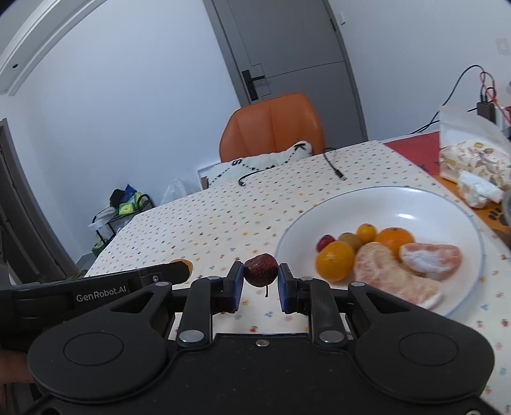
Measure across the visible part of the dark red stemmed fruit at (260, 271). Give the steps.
Physical size ≈ 2.1 cm
Edges: (252, 284), (272, 256)
Size in the image = sqrt((272 - 252)^2 + (284 - 256)^2) = 34 px
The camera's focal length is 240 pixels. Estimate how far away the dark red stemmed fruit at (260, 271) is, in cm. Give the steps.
Distance from the camera = focal length * physical size / size in the image = 240 * 2.1 / 34 = 14.8 cm
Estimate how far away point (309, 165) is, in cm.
53.3
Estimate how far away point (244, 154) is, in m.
1.030
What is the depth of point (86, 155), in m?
1.719
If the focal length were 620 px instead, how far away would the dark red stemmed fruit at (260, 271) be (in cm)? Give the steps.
Distance from the camera = focal length * physical size / size in the image = 620 * 2.1 / 34 = 38.3 cm
